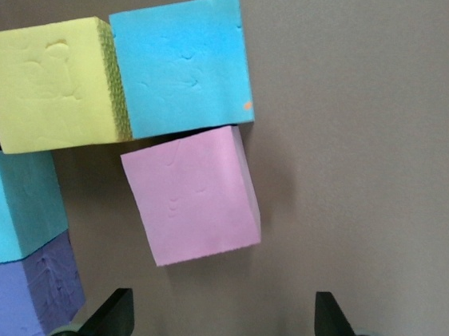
Operator: If a robot told to pick up whichever of the yellow block at [54, 81] or the pink block at [191, 184] is on the right grabbed the wrong one, which did it grab?
Robot: The yellow block.
Operator: From the camera's view, does putting your hand on the right side of the yellow block at [54, 81] and pushing move the yellow block at [54, 81] toward the blue block at [180, 51]?
Robot: No.
